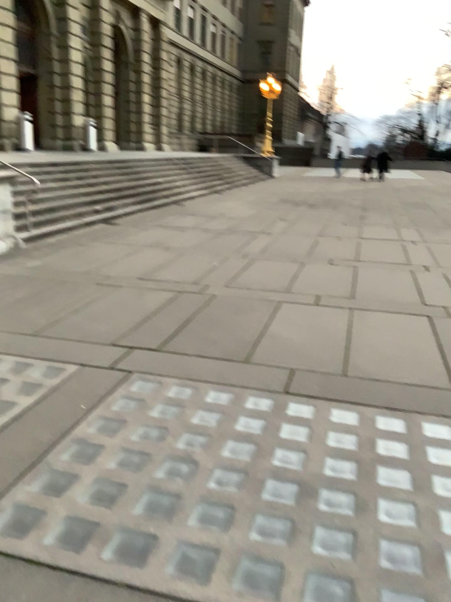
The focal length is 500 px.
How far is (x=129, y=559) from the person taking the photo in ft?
6.51

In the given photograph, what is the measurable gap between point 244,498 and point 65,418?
4.00ft

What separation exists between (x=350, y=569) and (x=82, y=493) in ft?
4.04

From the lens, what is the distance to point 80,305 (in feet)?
16.2

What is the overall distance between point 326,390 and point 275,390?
0.36m

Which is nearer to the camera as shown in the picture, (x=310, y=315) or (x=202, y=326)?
(x=202, y=326)

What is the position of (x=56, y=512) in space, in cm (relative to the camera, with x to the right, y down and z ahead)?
(-75, 97, 222)

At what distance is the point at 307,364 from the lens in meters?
3.82

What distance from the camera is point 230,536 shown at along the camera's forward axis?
6.97ft

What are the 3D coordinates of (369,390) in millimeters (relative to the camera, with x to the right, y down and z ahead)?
(974, 647, 3385)

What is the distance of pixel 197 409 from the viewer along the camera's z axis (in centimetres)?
313

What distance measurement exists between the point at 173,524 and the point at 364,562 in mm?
802

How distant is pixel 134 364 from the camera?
375 cm

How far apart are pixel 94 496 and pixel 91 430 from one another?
56 cm

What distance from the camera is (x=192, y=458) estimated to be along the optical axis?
2.64 meters

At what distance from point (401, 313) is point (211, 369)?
7.30ft

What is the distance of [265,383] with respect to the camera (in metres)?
3.48

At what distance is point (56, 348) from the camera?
13.1 ft

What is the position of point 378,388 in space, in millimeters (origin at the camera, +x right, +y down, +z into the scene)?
(1051, 640, 3430)
